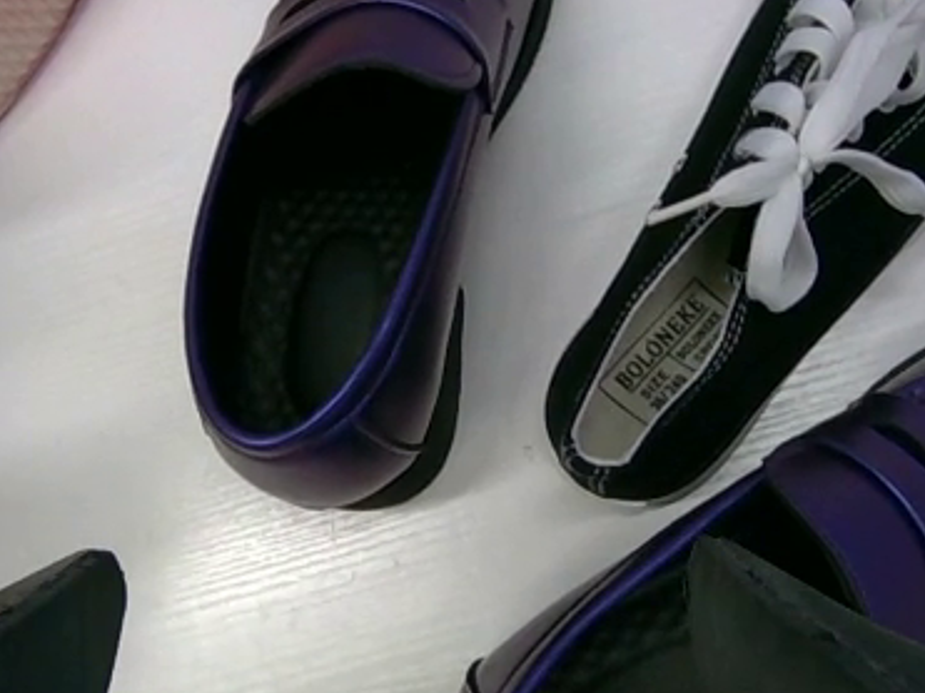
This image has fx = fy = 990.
After a horizontal flip of the picture, would the black-white sneaker at pixel 888,46 sit further to the left or right than the dark purple loafer at pixel 390,63?
left
If the gripper pushed the black-white sneaker at pixel 888,46 sideways away from itself, which way would the black-white sneaker at pixel 888,46 slide, right or left, from the camera's view?
right
